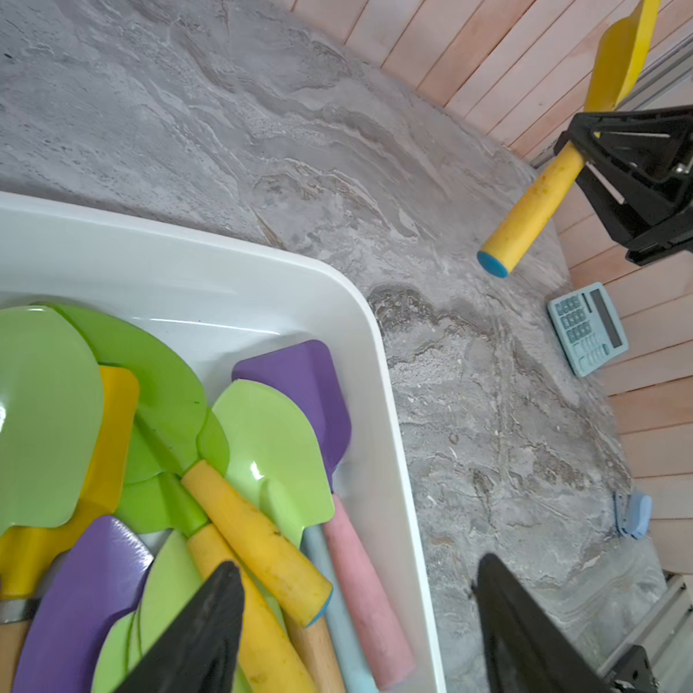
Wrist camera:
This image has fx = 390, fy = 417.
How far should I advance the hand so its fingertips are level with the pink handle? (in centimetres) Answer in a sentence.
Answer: The axial distance from the jaws to the pink handle is 6.6 centimeters.
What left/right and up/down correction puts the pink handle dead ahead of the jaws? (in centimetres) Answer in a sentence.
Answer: Aligning the claw with the pink handle in the gripper's frame takes 1.1 centimeters right and 13.6 centimeters down.
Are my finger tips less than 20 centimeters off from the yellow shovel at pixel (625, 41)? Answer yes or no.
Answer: No.
